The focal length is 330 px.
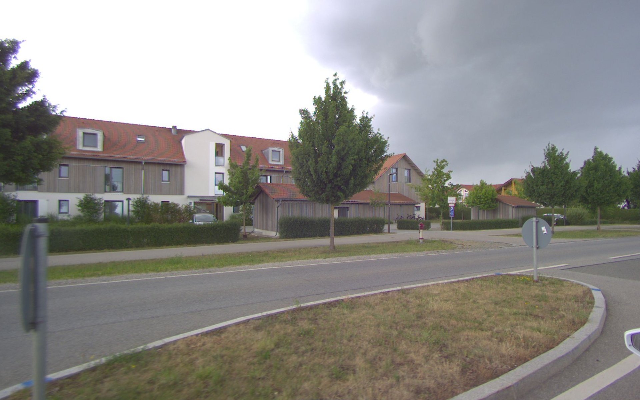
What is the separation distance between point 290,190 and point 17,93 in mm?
15054

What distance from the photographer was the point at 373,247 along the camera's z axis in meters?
13.6

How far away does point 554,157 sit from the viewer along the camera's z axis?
950 inches

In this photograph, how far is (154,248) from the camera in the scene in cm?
1407

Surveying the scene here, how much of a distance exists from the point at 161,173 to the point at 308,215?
18.1 meters

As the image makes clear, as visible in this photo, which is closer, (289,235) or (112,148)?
(289,235)

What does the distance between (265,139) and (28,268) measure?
3219cm

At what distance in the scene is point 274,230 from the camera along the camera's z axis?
21722mm

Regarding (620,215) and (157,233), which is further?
(620,215)

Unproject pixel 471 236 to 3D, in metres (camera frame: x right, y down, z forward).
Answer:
(8.33, 1.85, 18.36)

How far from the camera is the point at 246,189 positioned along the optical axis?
21.3 metres

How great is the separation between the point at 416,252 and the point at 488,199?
28.6 m

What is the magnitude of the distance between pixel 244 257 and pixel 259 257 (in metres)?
0.53

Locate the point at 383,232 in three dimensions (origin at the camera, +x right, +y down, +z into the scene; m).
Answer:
(3.94, 1.86, 21.07)

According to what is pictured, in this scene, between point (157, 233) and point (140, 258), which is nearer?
point (140, 258)

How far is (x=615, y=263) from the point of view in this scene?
884cm

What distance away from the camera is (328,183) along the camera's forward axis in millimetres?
13941

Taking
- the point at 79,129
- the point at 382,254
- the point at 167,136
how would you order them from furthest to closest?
1. the point at 167,136
2. the point at 79,129
3. the point at 382,254

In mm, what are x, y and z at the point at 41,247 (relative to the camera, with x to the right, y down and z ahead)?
(-12345, 1886, 14404)

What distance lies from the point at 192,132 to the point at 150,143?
3.99 m

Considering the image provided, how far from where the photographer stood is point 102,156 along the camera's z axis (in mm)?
28539

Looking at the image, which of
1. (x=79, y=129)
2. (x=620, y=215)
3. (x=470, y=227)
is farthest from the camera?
(x=620, y=215)

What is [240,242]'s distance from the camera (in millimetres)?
16114
